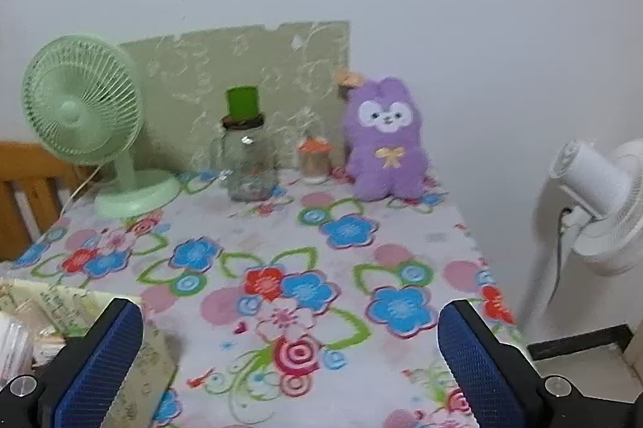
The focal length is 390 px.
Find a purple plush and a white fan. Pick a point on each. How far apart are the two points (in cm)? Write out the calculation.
Purple plush: pixel (382, 120), depth ≈ 62.7 cm
White fan: pixel (626, 192), depth ≈ 52.8 cm
Gap across the image ≈ 48.8 cm
Depth gap = 62.7 - 52.8 = 9.9 cm
Distance = sqrt(gap across the image^2 + depth gap^2) = sqrt(48.8^2 + 9.9^2) = 49.8 cm
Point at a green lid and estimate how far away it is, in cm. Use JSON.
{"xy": [244, 105], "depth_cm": 60.4}
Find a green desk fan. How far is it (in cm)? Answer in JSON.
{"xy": [82, 100], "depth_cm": 50.7}
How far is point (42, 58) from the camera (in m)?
0.486
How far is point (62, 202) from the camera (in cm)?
86.0
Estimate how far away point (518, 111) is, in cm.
69.0
